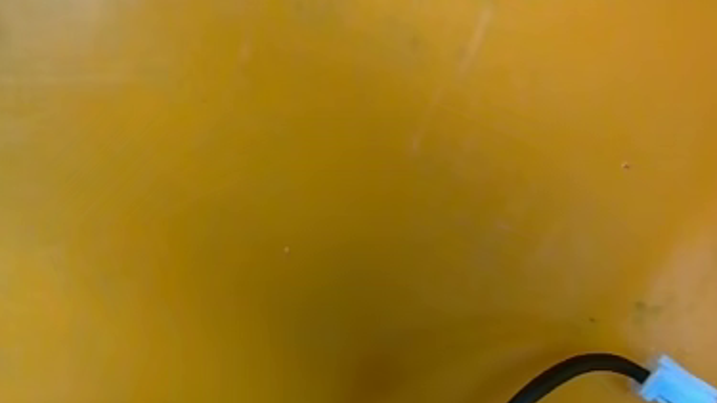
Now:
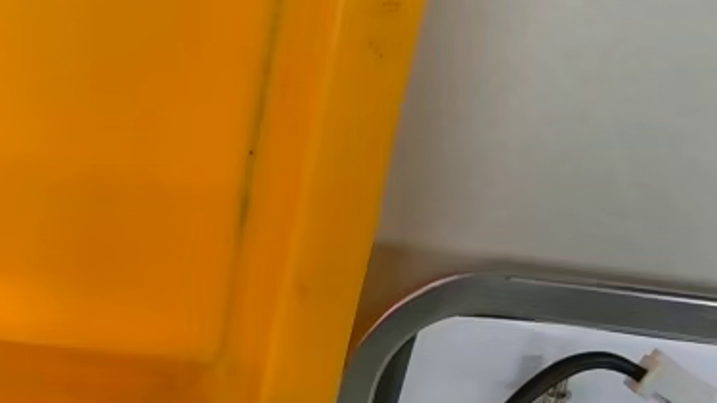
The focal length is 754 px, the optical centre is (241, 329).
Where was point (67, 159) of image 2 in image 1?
out of view
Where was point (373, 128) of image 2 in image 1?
out of view
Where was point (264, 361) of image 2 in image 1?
out of view
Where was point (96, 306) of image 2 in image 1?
out of view
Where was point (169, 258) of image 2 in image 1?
out of view
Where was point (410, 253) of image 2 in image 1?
out of view
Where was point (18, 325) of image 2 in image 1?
out of view
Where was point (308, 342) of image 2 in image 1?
out of view
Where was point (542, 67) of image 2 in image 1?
out of view
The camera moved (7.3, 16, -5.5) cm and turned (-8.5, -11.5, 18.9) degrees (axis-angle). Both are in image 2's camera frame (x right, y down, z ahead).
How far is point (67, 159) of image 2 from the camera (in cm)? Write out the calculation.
In image 1: out of view, so can't triangulate
Estimated depth ~ 20.4 cm
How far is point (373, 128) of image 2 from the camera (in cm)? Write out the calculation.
In image 1: out of view, so can't triangulate
Estimated depth ~ 13.8 cm
